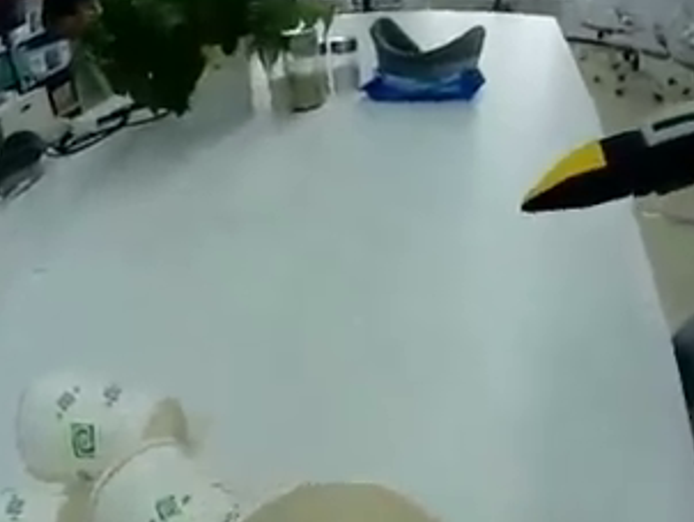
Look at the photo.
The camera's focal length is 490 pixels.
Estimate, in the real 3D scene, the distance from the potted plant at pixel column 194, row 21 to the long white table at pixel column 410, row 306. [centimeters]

51.4cm.

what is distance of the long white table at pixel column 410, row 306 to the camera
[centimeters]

32.9cm.

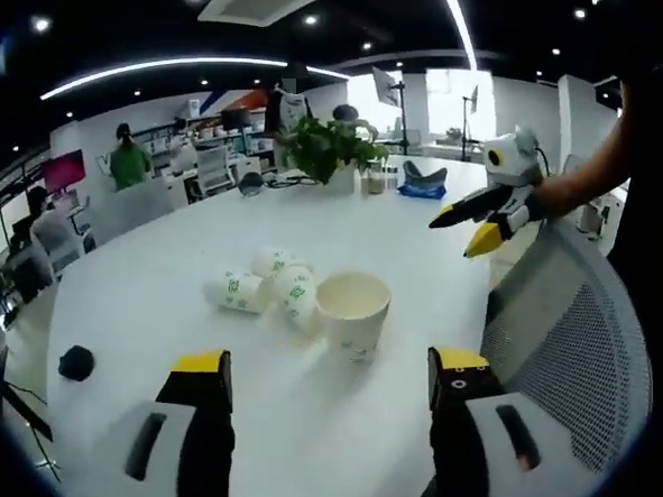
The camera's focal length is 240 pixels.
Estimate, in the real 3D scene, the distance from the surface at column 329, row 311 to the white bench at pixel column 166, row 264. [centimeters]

49.4cm.

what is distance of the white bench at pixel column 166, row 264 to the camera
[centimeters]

50.5cm.

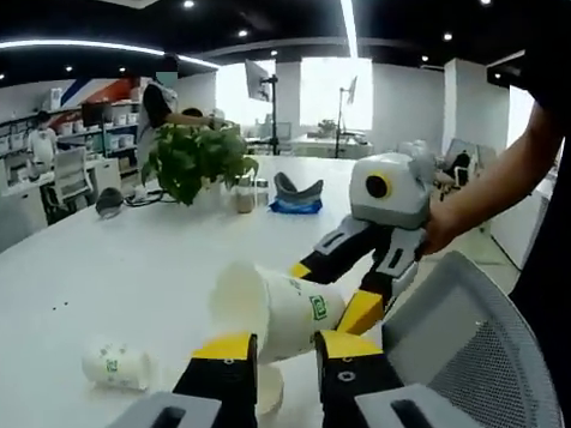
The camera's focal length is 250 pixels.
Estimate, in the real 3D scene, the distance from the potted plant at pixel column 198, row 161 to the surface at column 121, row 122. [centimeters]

511.5cm.

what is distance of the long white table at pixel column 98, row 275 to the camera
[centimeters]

47.9cm.

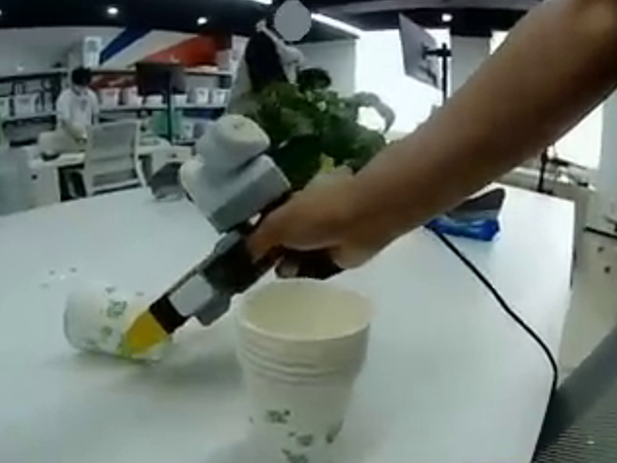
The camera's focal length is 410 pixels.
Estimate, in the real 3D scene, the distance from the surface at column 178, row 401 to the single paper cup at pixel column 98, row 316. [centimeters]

10.3cm.

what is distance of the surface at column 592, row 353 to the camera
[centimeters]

30.5cm.

